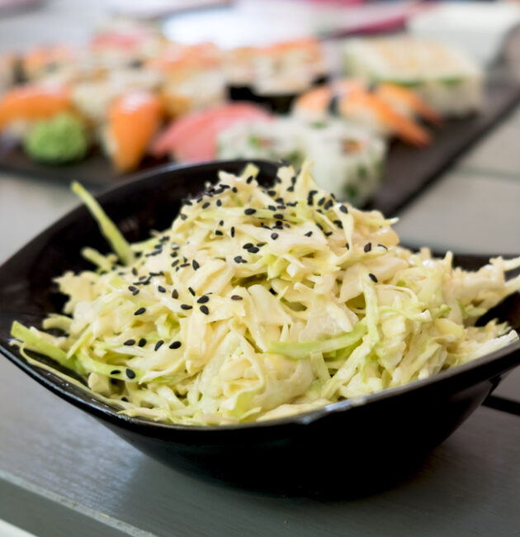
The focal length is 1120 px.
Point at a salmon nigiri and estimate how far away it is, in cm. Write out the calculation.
Location: (203, 130)
Endpoints: (153, 154), (259, 106)
Span in pixels = √((259 - 153)² + (154 - 106)²) = 116 px
Physical span ≈ 5.3 cm
Distance = focal length · physical span / span in pixels = 1120 · 5.3 / 116 = 51.2 cm
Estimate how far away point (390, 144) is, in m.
0.525
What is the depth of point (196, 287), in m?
0.298
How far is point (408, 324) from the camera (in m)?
0.292
